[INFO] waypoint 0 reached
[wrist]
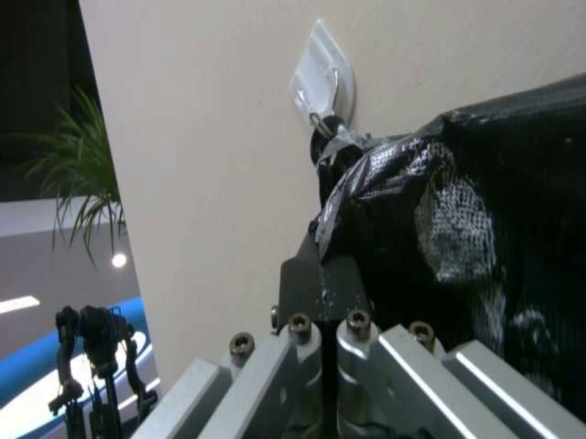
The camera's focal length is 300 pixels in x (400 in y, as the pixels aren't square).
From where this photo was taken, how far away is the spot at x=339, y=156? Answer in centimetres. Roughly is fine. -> 15
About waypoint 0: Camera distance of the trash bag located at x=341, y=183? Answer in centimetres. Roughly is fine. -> 13
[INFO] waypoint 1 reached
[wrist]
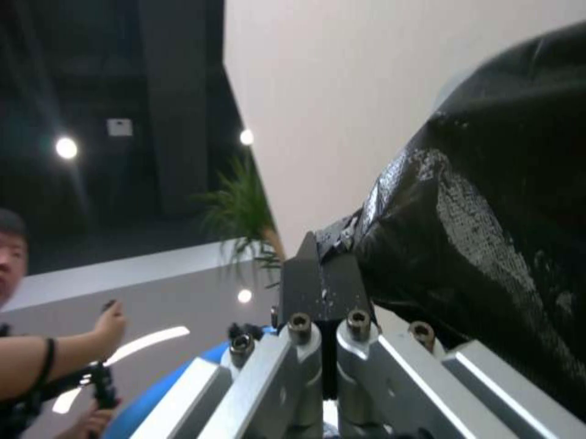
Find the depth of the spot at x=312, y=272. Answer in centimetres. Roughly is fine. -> 13
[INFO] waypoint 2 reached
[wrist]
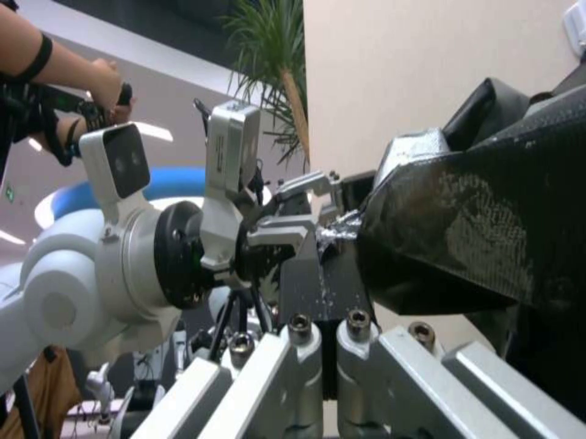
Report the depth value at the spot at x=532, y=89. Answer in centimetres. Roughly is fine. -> 33
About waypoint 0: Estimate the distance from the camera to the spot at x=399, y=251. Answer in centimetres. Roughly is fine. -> 12
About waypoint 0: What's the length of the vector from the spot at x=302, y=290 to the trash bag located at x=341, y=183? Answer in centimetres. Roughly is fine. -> 4
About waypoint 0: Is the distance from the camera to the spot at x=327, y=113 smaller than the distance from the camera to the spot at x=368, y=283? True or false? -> false
